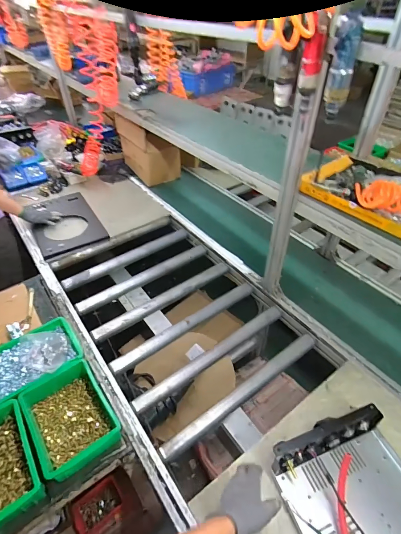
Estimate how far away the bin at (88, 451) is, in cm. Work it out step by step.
Edge pixels: (38, 384), (83, 468)
True size across the line of sight ≈ 24.3 cm
Apparent size = √((83 − 38)² + (468 − 384)²) = 95 px
Focal length ≈ 310 px
Depth = focal length × true size / apparent size = 310 × 24.3 / 95 = 79.3 cm
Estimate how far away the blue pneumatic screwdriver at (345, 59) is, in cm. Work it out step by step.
Edge pixels: (353, 12), (332, 119)
True size across the line of sight ≈ 21.2 cm
Apparent size = √((353 − 332)² + (119 − 12)²) = 109 px
Depth = focal length × true size / apparent size = 310 × 21.2 / 109 = 60.3 cm
